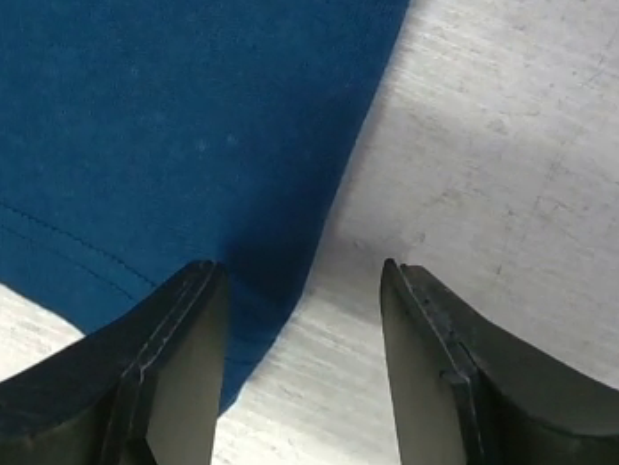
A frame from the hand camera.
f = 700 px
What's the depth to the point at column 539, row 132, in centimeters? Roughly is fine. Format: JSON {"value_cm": 13}
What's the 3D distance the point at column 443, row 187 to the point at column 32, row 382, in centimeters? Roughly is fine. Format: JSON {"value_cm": 9}
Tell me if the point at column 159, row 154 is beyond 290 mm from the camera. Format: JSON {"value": false}
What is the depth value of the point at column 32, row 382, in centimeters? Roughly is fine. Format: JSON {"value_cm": 8}
